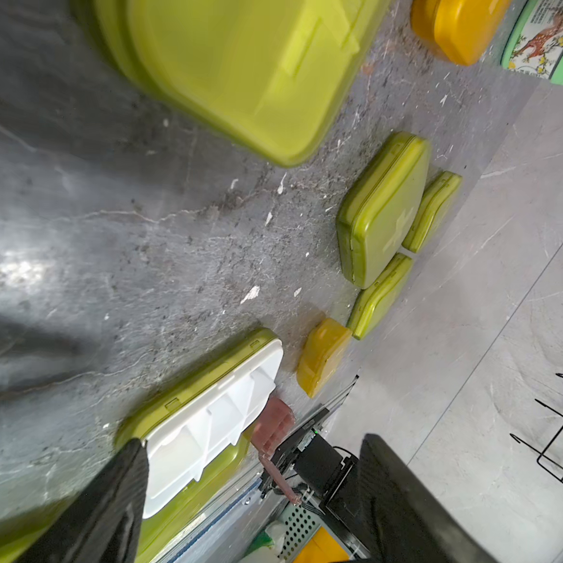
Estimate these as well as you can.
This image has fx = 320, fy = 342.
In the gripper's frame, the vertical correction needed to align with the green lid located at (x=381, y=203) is 1.7 in up.
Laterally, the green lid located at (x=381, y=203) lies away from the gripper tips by 2.7 in to the right.
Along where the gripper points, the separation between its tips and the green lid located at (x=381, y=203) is 4.2 in.
